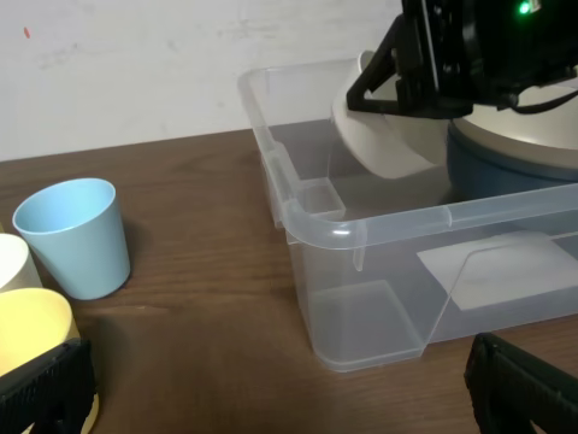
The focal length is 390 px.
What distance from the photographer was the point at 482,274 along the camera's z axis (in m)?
0.231

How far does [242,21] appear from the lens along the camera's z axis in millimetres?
519

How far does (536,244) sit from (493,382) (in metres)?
0.175

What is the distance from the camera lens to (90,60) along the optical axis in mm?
507

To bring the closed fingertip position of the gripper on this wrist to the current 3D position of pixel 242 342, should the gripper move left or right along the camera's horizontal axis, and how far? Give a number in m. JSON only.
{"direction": "left", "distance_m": 0.030}

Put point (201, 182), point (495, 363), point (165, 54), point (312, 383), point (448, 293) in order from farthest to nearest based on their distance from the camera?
point (165, 54), point (201, 182), point (312, 383), point (448, 293), point (495, 363)

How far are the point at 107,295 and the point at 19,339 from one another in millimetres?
99

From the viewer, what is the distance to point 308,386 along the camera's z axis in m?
0.262

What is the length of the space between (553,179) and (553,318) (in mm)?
107

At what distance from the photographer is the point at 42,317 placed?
0.232 metres

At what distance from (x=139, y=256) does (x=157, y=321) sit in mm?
89

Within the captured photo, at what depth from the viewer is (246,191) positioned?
1.523 ft

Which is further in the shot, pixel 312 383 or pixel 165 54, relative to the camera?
pixel 165 54

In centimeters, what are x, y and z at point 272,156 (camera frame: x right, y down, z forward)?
(-1.0, -3.7, 23.6)

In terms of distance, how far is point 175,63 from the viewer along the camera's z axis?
531 mm

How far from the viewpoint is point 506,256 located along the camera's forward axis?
0.223m

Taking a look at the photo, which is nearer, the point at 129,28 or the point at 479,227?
the point at 479,227

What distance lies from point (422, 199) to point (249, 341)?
245mm

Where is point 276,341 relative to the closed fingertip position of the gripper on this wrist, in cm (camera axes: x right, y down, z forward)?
(-0.5, 5.9, 19.7)

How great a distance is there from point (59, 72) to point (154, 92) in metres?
0.124

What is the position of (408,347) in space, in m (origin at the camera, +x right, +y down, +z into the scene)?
(0.081, 0.089, 0.270)

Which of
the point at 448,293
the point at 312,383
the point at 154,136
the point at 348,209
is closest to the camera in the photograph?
the point at 448,293

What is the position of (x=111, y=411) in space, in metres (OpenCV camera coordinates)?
(-0.117, 0.128, 0.250)

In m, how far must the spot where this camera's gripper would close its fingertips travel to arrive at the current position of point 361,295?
0.132

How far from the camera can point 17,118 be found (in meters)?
0.528

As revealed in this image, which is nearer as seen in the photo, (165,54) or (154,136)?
(165,54)

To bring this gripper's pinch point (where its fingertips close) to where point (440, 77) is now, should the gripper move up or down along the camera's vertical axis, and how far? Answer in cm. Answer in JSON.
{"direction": "up", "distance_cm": 10.8}
